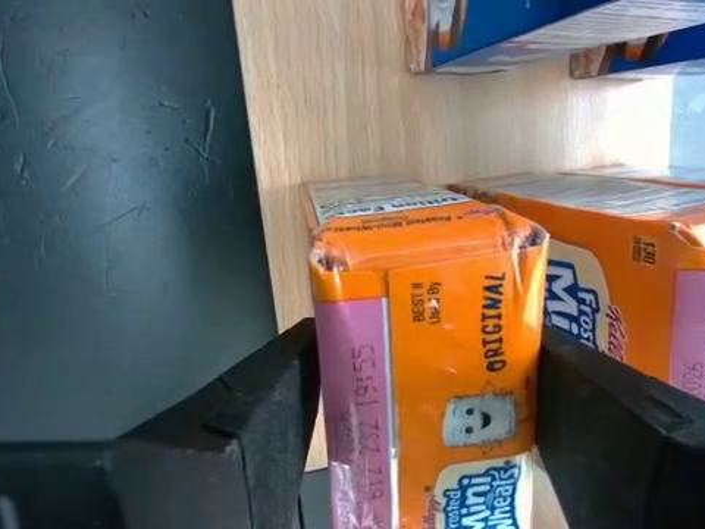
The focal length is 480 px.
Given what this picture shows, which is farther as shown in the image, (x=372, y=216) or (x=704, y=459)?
(x=372, y=216)

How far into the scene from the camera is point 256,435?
0.067 metres

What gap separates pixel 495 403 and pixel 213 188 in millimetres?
180

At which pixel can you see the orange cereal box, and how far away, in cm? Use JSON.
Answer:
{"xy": [422, 346], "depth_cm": 8.2}

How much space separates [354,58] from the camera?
0.186m

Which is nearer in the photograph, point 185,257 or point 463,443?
point 463,443

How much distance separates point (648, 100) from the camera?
0.216 m

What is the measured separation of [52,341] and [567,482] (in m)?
0.231

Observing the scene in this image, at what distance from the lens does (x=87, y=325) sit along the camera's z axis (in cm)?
23.1

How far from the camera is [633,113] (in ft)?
0.709

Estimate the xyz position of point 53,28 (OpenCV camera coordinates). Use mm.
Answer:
(-122, -96, 201)

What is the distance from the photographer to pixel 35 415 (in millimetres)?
236

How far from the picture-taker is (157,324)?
23.8 cm

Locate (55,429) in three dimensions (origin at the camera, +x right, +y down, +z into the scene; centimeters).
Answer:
(-14.3, 8.0, 23.9)

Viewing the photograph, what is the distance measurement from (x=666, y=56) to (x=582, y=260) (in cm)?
9.2

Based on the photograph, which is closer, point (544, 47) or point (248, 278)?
point (544, 47)

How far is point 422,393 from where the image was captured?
84 millimetres

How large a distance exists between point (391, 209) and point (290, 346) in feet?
0.115
